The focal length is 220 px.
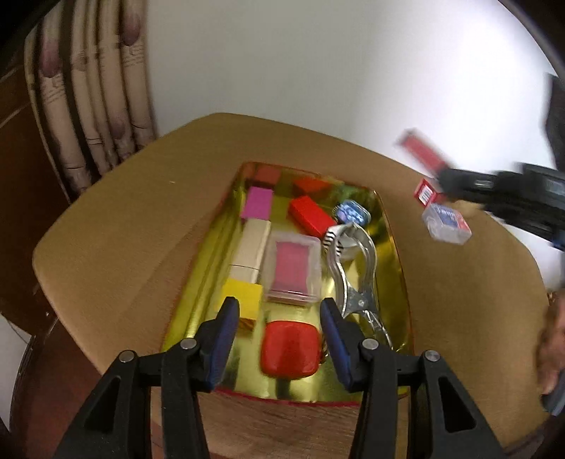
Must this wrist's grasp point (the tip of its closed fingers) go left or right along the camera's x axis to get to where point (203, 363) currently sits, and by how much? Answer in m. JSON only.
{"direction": "left", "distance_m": 0.029}

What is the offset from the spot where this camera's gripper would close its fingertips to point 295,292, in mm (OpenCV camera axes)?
(11, 7, 47)

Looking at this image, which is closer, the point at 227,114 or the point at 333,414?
the point at 333,414

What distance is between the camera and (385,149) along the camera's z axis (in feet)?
1.527

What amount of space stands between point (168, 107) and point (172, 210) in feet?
1.883

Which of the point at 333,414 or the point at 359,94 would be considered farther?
the point at 359,94

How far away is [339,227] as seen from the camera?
192mm

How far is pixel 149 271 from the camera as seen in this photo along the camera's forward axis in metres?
0.185

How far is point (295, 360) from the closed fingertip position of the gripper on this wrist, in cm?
5.0

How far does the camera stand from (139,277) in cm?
17.8

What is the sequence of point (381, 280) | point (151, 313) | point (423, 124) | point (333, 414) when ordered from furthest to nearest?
1. point (423, 124)
2. point (381, 280)
3. point (151, 313)
4. point (333, 414)

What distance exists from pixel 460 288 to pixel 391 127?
1.282 feet

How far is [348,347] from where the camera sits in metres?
0.076

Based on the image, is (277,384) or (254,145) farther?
(254,145)

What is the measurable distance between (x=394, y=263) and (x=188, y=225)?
224 millimetres

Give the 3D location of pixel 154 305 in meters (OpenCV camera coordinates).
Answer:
(-0.114, 0.057, 0.164)

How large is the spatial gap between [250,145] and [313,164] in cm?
12.4

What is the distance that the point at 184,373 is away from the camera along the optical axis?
0.190 feet

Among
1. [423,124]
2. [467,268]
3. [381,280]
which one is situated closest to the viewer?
[381,280]

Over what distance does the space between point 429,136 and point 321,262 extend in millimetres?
460

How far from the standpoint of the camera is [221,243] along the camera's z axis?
8.23 inches

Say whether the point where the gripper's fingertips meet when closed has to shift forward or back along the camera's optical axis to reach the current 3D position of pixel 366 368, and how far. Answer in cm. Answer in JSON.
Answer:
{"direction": "back", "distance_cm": 6.4}

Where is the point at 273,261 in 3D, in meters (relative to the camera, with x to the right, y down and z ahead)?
(-0.007, 0.017, 0.191)

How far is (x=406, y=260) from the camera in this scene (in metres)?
0.254

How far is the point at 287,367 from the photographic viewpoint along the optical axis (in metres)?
0.134

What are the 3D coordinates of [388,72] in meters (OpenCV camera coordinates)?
(0.235, -0.373, 0.330)

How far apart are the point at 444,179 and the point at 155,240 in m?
0.287
